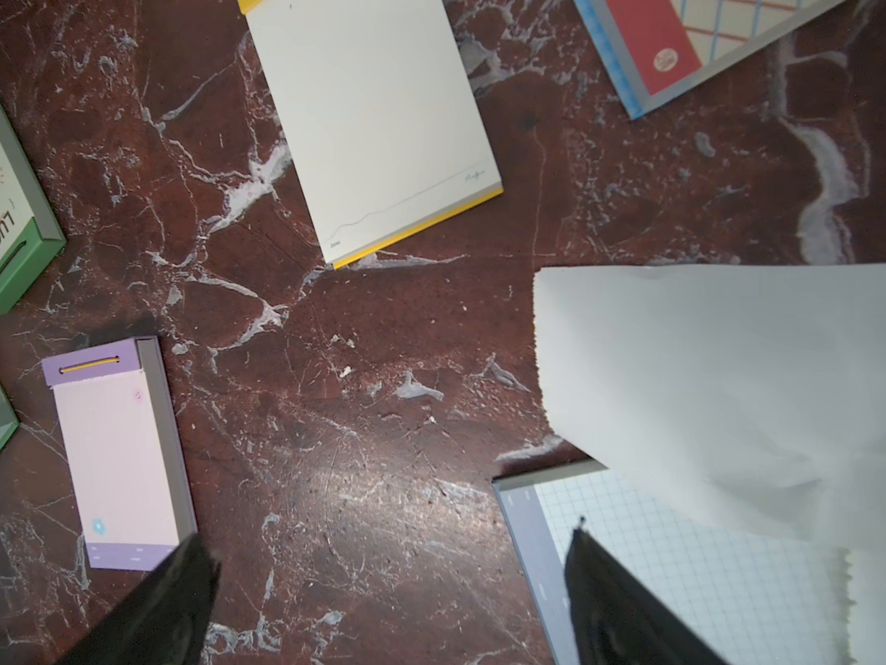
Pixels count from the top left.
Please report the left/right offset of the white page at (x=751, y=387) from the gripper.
right: 13.5cm
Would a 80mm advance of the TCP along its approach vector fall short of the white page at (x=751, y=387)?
no
